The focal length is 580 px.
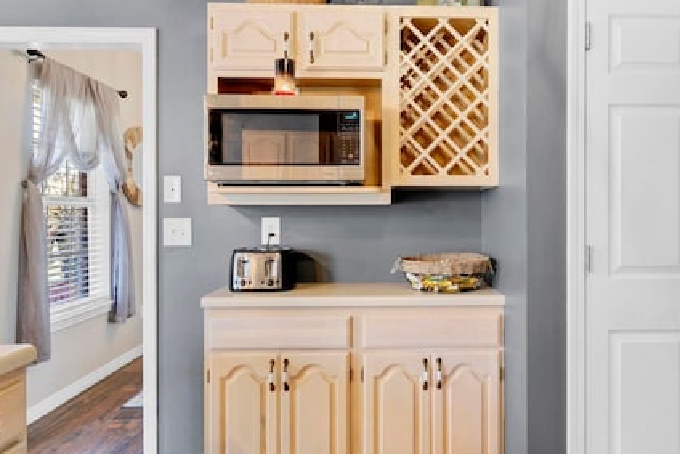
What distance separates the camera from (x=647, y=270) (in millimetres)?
1888

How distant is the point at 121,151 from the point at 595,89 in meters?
3.86

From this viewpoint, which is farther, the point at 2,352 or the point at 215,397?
the point at 215,397

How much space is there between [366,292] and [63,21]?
6.25 feet

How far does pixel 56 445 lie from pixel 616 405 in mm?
2806

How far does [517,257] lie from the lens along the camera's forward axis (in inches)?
82.7

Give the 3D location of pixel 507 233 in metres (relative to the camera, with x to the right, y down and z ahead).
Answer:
(0.67, 0.03, 2.26)

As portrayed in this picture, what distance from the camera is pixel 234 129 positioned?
238cm

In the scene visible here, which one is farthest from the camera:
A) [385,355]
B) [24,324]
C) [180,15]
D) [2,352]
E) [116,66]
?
[116,66]

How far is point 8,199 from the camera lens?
3.49m

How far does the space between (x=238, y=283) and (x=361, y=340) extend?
0.58 metres

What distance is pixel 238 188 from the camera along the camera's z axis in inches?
97.9

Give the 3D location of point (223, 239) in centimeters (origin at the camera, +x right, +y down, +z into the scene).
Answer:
(-55, 6, 284)

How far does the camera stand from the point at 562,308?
1.93 meters

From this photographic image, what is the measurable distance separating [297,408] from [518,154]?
1.31 meters

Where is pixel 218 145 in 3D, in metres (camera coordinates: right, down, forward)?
(-0.48, -0.33, 2.39)

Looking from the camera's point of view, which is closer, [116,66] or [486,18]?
[486,18]

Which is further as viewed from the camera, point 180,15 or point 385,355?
point 180,15

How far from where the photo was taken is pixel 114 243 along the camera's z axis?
4.87m

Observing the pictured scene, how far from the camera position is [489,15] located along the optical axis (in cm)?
239

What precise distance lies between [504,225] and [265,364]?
1.11 m

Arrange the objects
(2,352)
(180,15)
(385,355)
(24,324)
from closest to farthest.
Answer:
(2,352), (385,355), (180,15), (24,324)

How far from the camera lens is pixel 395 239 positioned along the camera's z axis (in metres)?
2.83
